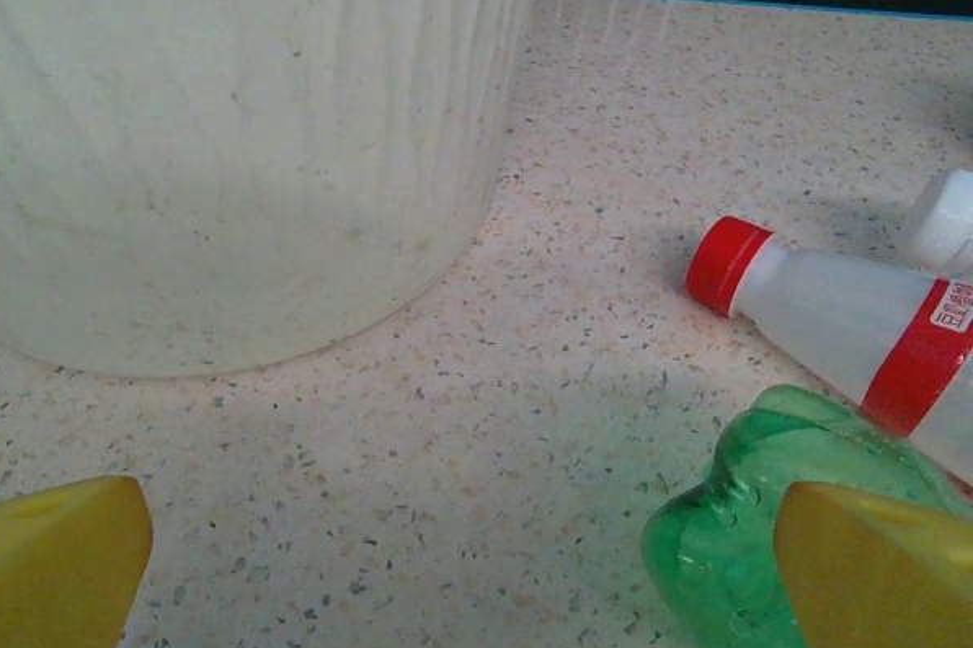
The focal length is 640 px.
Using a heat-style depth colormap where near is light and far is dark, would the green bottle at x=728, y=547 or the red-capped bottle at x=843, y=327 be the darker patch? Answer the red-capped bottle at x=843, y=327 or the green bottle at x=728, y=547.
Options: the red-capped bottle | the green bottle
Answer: the red-capped bottle
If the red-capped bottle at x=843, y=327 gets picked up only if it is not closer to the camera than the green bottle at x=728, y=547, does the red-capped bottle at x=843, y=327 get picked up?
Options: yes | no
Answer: yes
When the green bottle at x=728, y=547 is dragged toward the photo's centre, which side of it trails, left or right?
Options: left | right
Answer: right
